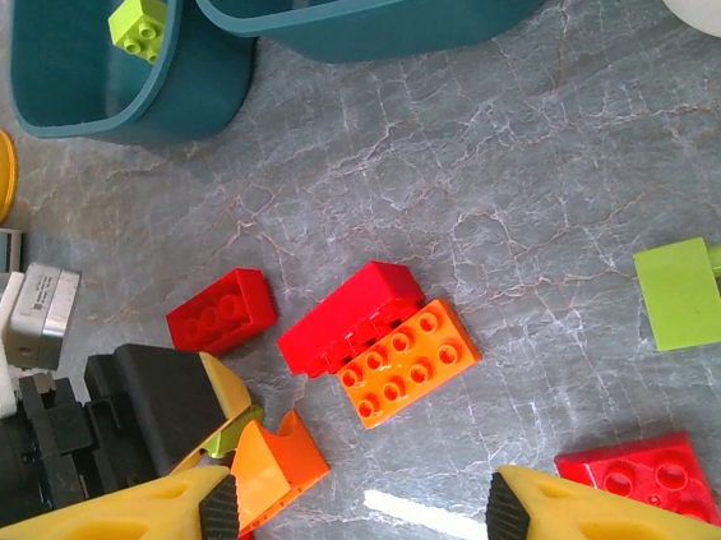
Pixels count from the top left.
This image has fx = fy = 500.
Operator: Would moving the tall orange block at (429,349) a bit to the left, as the camera sees it, bring it sideways closer to the red lego at (656,471)?
Robot: no
Operator: Counting the tall orange block at (429,349) and the red lego at (656,471), how many lie further left in the image than the red lego at (656,471): one or none?
Robot: one
